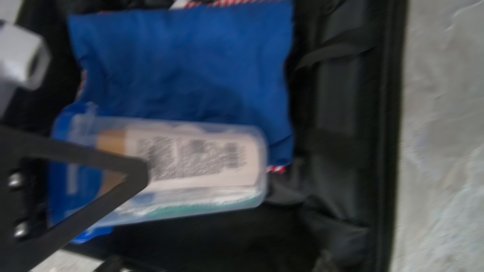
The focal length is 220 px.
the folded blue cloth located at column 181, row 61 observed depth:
0.25 meters
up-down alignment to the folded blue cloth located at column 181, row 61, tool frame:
up 0.06 meters
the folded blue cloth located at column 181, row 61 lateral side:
left
